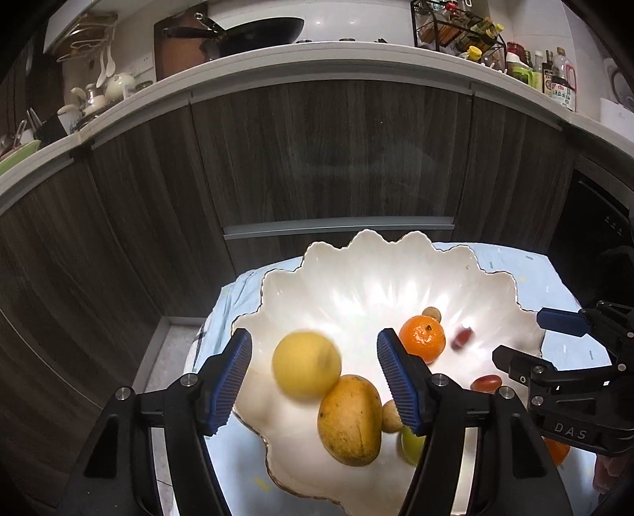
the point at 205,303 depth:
74.9 cm
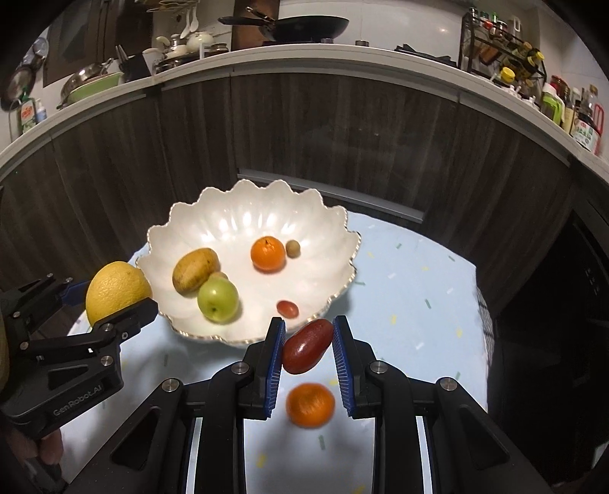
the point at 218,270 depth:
31.7 cm
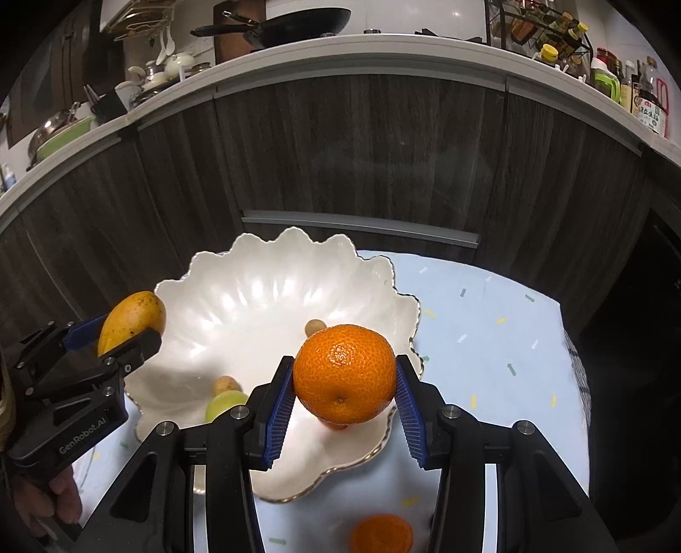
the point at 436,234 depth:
52.5 cm
